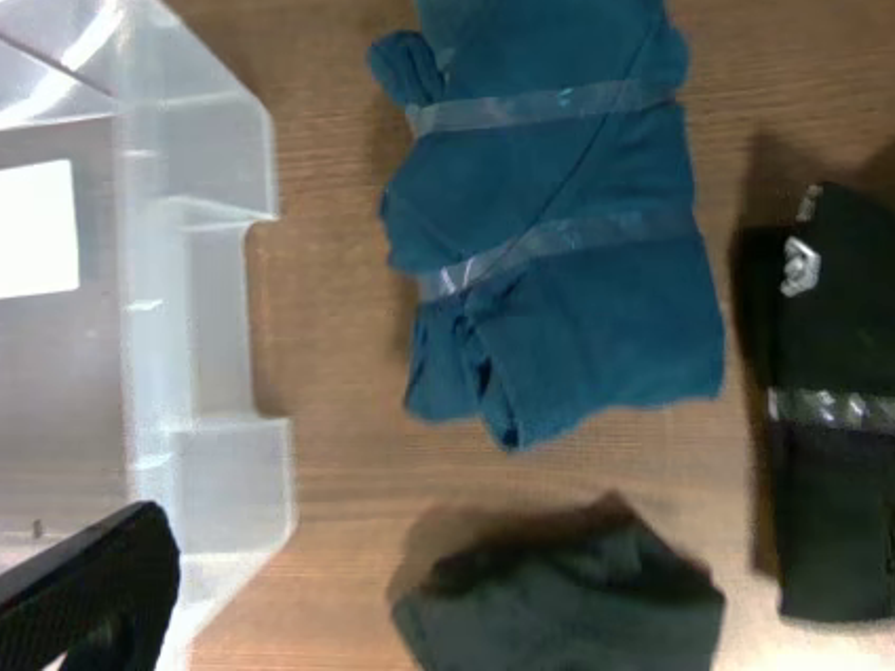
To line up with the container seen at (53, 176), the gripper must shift left.
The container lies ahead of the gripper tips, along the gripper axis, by 29 cm.
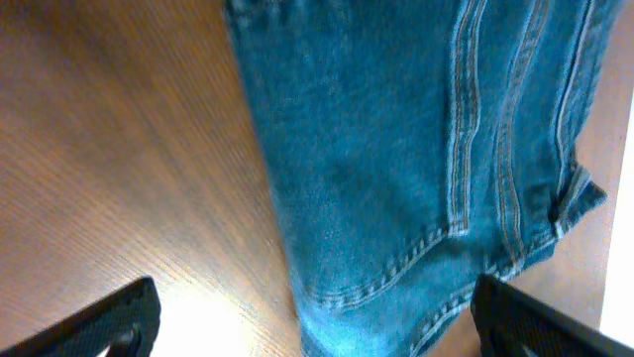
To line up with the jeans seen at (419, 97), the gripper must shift right.
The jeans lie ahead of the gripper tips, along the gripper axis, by 6 cm.
